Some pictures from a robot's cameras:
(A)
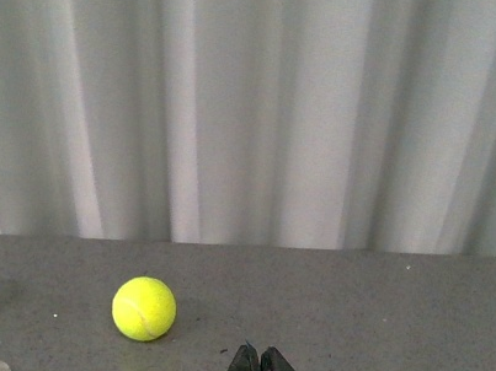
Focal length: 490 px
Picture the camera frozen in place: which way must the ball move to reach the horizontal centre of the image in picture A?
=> right
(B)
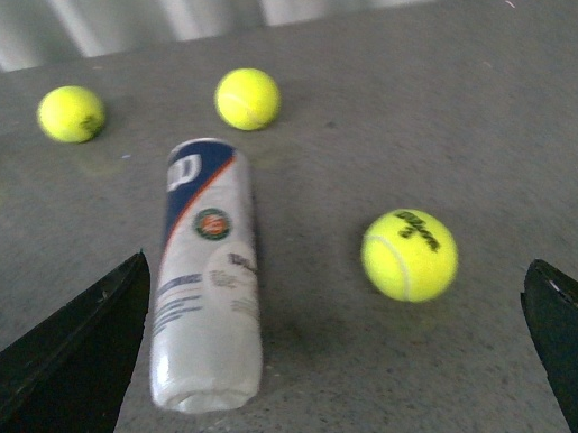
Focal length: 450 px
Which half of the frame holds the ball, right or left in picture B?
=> right
